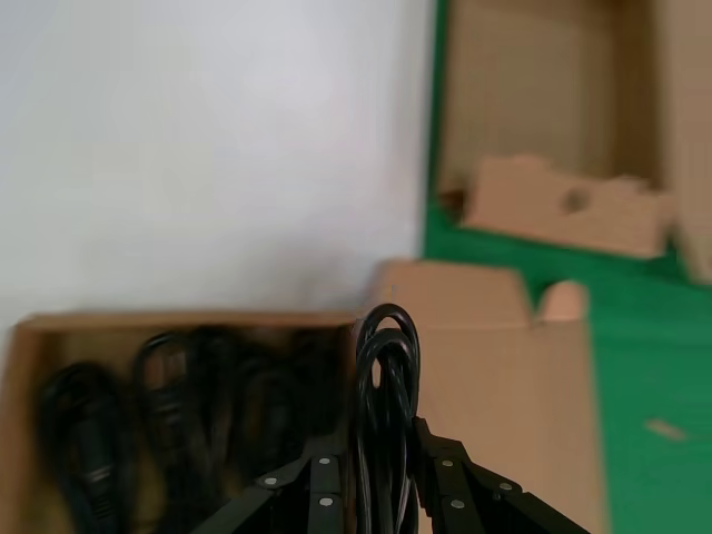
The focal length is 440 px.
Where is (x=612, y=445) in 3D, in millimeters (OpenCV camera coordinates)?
(217, 150, 369)

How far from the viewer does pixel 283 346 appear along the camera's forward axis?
11.94 inches

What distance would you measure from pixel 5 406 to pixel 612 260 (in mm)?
460

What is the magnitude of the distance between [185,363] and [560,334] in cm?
29.6

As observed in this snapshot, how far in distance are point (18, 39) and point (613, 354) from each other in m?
0.512

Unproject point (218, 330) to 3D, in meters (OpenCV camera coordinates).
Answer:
(-0.090, 0.039, 0.279)

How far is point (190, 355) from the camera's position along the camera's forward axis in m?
0.276

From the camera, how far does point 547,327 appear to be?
0.366 m

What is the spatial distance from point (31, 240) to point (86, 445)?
132 millimetres

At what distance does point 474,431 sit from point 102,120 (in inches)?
13.34

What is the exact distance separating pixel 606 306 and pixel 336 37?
328 millimetres

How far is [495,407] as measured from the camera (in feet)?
1.083

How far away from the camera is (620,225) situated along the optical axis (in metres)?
0.332

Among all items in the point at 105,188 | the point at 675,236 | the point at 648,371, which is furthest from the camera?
the point at 648,371

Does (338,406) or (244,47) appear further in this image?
(244,47)

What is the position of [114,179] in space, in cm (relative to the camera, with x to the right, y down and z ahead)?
(-16.3, -6.0, 28.9)

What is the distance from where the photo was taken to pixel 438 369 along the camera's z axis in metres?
0.304

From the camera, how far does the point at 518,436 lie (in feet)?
1.113

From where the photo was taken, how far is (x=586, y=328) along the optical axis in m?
0.378

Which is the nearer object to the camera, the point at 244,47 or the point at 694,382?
the point at 244,47

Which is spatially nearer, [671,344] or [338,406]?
[338,406]

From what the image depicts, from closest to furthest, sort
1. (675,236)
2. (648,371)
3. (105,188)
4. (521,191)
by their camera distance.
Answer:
1. (105,188)
2. (521,191)
3. (675,236)
4. (648,371)

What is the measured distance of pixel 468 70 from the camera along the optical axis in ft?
1.257
